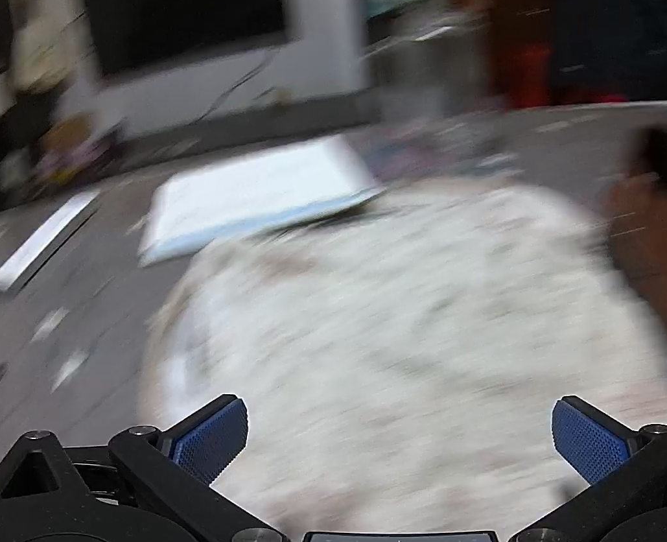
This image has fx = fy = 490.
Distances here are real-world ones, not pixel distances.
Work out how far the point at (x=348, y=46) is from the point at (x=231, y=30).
The distance is about 0.56 meters.

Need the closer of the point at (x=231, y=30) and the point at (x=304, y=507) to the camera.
It looks like the point at (x=304, y=507) is nearer.

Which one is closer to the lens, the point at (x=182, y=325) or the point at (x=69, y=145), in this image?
I'd say the point at (x=182, y=325).

